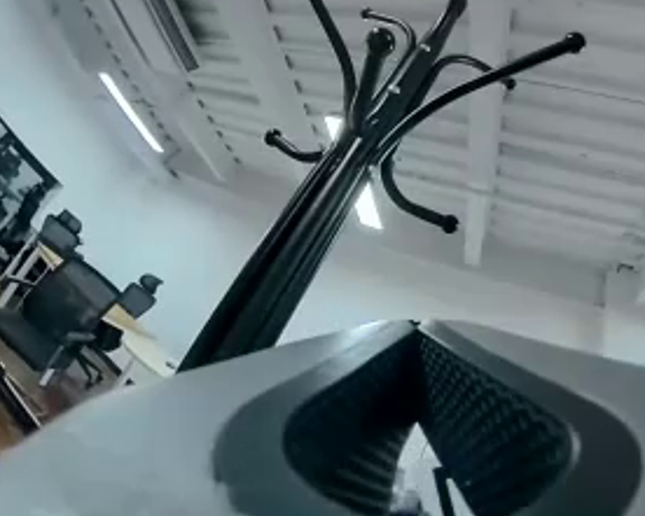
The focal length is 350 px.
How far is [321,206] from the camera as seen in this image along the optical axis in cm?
29.3

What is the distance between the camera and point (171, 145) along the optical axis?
16.729ft

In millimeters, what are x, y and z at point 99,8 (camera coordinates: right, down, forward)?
(-2809, -2620, 3276)

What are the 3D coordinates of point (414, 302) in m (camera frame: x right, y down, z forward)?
(0.876, 0.455, 3.443)

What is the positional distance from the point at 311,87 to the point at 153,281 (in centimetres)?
260.5

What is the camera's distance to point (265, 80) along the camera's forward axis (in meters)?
2.532

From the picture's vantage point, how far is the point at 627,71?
47.82 inches

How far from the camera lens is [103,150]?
4.794 metres

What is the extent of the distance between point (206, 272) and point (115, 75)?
2851 millimetres

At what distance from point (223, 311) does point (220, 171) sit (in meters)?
4.791

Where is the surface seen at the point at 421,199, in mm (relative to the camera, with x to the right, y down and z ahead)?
(971, -553, 3366)

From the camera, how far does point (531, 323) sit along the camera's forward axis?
2998mm

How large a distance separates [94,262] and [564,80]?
18.908 feet

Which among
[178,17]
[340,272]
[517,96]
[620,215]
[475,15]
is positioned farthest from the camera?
[340,272]

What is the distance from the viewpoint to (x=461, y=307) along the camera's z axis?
3277 mm

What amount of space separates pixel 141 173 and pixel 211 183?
1.416 metres

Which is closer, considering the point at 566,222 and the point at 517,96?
the point at 517,96

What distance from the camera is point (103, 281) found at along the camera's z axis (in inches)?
96.23

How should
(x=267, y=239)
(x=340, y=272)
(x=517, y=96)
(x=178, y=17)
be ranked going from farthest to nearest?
(x=340, y=272) > (x=178, y=17) > (x=517, y=96) > (x=267, y=239)

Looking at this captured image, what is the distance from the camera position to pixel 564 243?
9.366 feet

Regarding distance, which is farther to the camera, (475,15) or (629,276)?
(629,276)

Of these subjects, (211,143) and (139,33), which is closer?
(139,33)

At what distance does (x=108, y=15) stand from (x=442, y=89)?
3928mm
